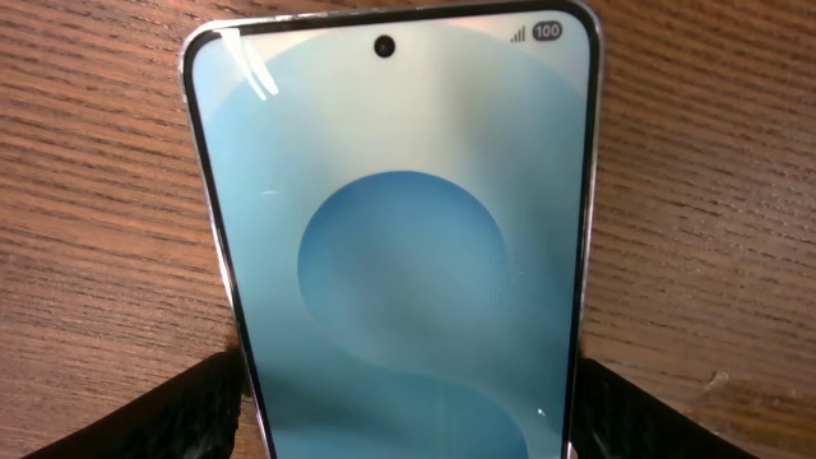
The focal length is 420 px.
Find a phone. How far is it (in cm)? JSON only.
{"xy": [395, 123], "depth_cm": 7.3}
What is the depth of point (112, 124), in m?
0.081
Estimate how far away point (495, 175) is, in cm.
7.6
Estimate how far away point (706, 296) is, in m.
0.092
